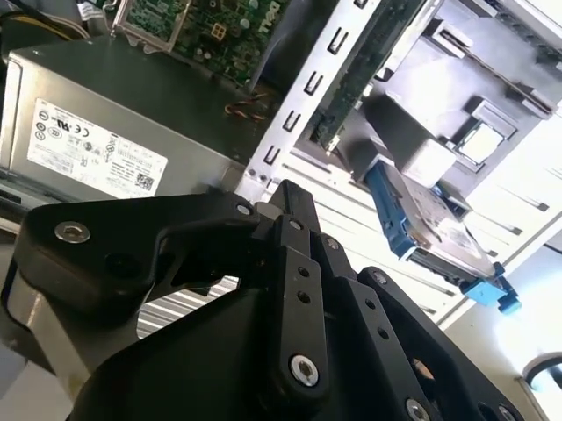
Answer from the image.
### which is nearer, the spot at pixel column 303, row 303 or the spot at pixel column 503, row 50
the spot at pixel column 303, row 303

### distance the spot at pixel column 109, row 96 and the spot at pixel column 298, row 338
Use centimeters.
about 18.9 cm

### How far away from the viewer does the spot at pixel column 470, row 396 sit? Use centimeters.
about 7.6 cm

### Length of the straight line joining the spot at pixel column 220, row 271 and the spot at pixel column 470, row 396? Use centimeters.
about 7.2 cm

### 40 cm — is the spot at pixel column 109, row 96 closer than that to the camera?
yes

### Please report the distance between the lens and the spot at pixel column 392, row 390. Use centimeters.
about 6.4 cm

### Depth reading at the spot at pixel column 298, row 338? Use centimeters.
about 6.8 cm

